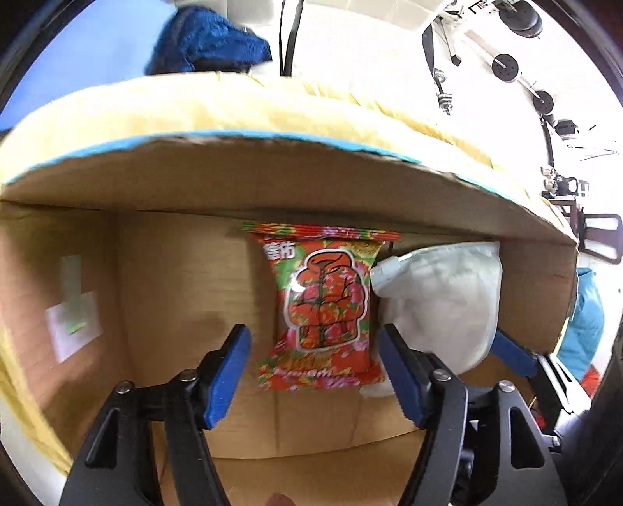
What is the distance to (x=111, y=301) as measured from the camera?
12.8cm

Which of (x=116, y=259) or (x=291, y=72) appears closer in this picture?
(x=116, y=259)

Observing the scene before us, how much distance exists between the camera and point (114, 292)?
13.1 cm

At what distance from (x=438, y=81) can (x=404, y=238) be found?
1.292 metres

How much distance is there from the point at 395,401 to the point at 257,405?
5.53 inches

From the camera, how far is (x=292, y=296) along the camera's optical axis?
0.144m

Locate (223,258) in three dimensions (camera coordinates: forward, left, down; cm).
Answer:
(14.6, 5.7, -0.4)

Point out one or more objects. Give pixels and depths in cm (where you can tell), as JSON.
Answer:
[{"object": "cardboard box", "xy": [175, 280], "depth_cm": 14.1}, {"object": "red floral packet", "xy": [325, 311]}]

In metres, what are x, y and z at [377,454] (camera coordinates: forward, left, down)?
(0.202, -0.073, 0.217)

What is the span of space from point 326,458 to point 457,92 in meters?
1.693

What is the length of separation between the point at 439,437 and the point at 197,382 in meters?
0.082

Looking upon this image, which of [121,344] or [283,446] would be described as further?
[283,446]

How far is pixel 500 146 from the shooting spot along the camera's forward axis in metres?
1.095

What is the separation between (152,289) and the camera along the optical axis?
13.8cm

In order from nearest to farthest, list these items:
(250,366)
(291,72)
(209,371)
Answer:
(209,371), (250,366), (291,72)

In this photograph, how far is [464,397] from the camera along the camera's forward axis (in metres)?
0.064

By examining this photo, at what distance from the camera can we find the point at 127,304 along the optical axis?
0.446 ft

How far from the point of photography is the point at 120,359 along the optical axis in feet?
0.436
